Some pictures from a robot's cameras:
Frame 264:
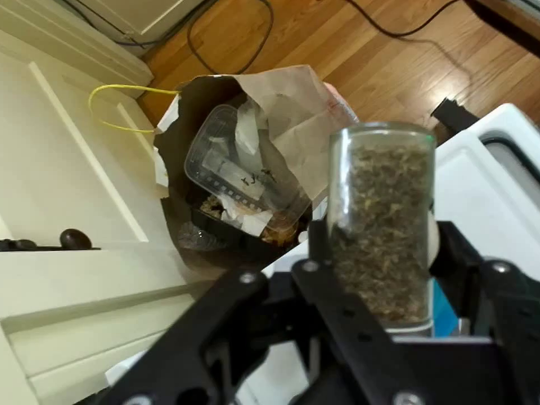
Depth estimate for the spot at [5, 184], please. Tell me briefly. Maybe 0.833 m.
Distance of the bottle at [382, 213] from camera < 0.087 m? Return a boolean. False
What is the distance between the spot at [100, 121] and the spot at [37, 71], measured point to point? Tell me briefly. That's roughly 0.214 m.
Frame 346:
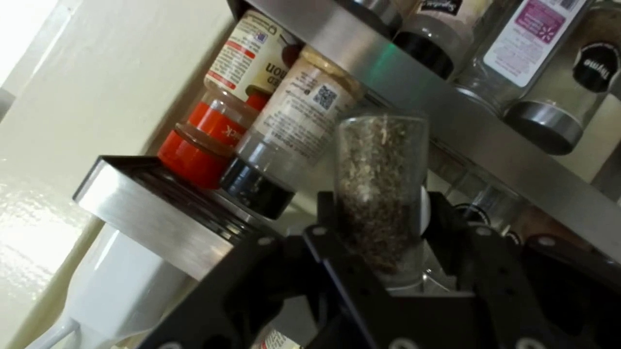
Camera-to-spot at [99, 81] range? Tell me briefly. Estimated at 0.234 m.
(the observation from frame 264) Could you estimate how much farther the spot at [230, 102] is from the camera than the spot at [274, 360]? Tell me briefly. Around 0.180 m, I think.
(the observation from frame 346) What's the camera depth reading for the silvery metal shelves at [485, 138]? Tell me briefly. Maybe 0.180 m.
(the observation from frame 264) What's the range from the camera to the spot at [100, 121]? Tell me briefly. I'd say 1.387 m.
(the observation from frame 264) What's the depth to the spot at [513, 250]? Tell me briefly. 0.415 m or so.
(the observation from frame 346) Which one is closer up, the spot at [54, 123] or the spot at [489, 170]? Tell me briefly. The spot at [489, 170] is nearer the lens.
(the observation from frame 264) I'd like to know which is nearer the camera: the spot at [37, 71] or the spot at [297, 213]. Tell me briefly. The nearer one is the spot at [297, 213].
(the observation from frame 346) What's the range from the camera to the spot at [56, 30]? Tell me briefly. Roughly 0.343 m.
